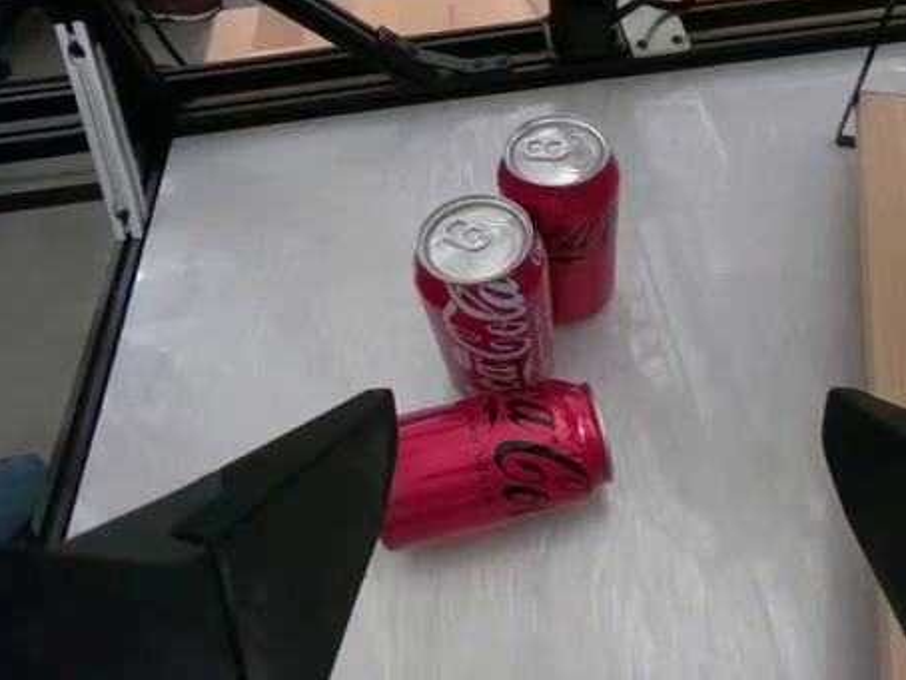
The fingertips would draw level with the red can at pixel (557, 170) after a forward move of 9.1 inches.
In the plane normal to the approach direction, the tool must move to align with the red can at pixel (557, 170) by 0.3 inches left and 0.5 inches up.
